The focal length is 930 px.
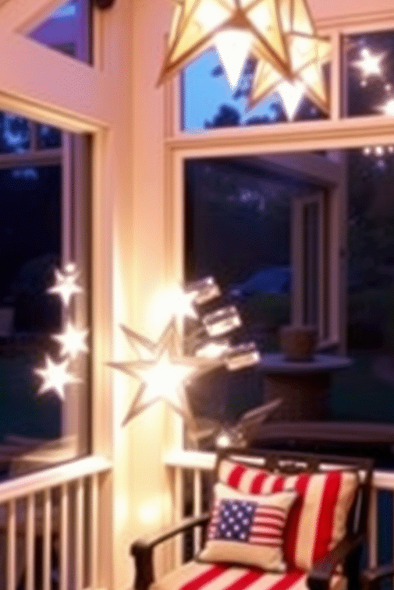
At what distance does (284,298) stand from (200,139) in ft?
3.00

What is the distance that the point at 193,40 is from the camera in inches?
99.1

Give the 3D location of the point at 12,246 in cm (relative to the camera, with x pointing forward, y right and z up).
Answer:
(445, -87, 23)

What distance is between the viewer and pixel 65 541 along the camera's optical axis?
4617 millimetres

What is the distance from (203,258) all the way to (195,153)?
0.55 m

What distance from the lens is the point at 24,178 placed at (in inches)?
178

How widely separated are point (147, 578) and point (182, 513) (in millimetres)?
1103

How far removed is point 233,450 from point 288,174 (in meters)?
1.39

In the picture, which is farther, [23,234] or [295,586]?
[23,234]

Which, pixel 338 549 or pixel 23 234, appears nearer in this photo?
pixel 338 549

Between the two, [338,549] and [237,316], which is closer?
[338,549]

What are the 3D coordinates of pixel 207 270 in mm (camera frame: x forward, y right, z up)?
(4957, 59, 128)

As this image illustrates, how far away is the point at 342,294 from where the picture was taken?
180 inches

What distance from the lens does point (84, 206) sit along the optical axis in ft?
16.0

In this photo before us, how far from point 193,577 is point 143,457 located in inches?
44.6

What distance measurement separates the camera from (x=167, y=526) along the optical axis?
4.77 metres

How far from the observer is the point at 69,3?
4.68 meters

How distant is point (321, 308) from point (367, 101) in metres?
1.02

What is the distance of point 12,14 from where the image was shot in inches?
167

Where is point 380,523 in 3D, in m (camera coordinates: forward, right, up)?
(4.63, 0.92, -1.14)

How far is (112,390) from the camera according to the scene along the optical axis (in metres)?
4.83
